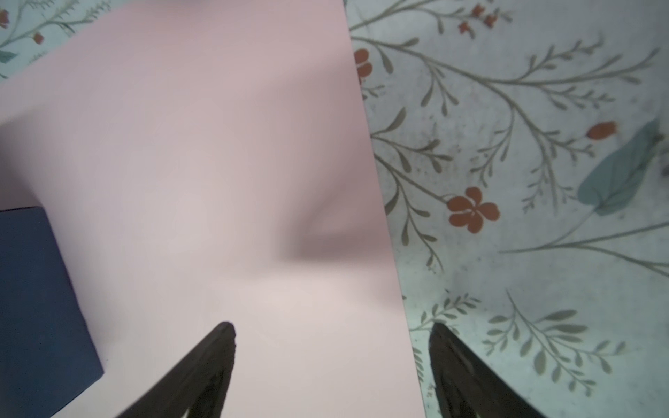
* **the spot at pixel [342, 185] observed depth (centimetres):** 11.2
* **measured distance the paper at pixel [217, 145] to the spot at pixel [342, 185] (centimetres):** 7.0
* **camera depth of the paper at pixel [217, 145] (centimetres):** 12.4
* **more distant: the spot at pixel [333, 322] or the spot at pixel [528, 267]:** spot at pixel [333, 322]
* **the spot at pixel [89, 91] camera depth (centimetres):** 13.8
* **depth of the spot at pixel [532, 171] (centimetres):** 9.4
